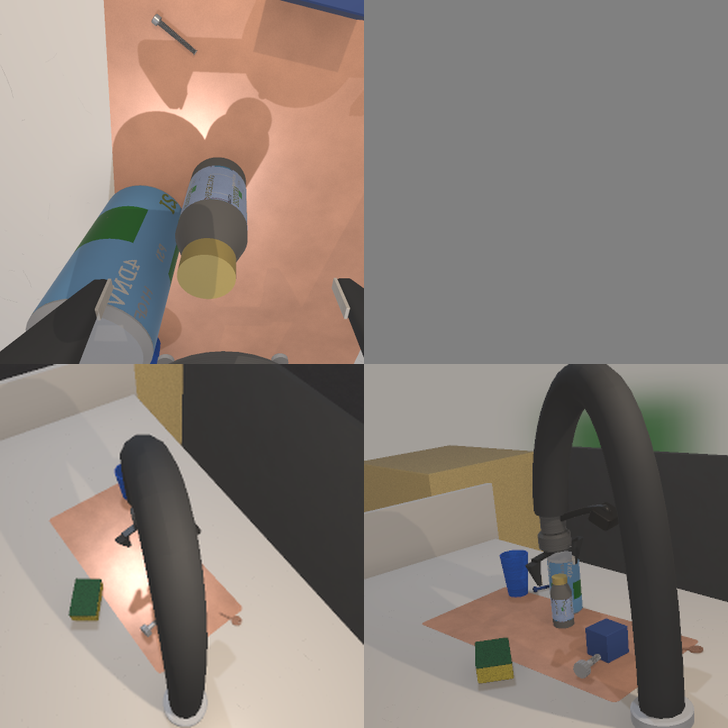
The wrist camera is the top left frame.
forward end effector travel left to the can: 2.3 cm
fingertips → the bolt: 15.2 cm
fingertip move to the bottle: left 0.5 cm, up 1.2 cm, forward 2.7 cm
